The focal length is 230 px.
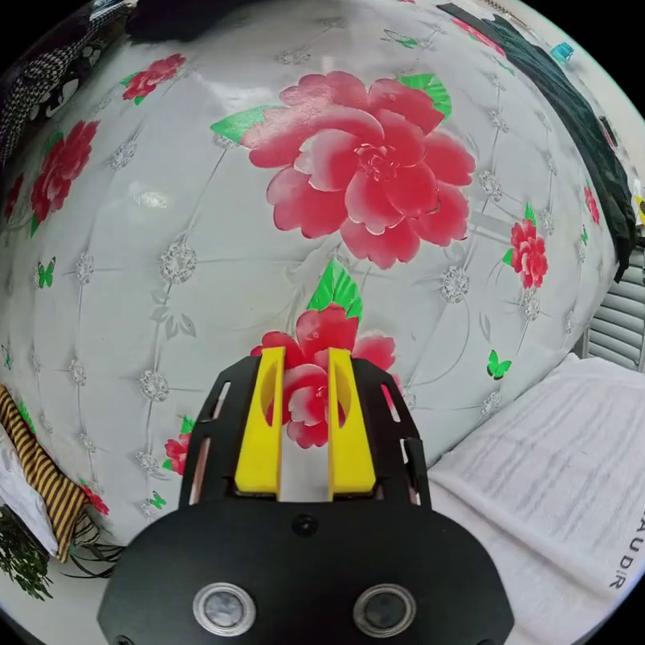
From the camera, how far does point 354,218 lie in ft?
0.623

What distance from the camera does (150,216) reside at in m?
0.160

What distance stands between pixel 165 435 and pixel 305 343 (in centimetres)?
19.6

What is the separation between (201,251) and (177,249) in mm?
24

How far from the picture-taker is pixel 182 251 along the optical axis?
0.580 feet

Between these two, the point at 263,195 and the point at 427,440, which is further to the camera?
the point at 427,440

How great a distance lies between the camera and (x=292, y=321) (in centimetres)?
19.9

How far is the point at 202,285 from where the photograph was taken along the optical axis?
0.606 feet

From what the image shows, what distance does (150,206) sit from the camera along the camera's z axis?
158 millimetres

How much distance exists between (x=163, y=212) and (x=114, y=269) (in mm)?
75

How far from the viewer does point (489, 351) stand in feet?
0.742

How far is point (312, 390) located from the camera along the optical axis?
207 millimetres

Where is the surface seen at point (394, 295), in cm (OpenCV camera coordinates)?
(6.7, -2.5, 20.4)

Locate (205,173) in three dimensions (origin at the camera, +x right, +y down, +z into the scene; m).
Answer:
(-0.100, -0.135, 0.161)

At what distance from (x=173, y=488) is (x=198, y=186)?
356 millimetres

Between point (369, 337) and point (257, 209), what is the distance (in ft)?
0.498

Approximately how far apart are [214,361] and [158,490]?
0.230 meters

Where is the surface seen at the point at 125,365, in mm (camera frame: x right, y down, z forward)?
(-207, 40, 179)

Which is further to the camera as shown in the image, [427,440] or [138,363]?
[427,440]

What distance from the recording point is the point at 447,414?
0.232m
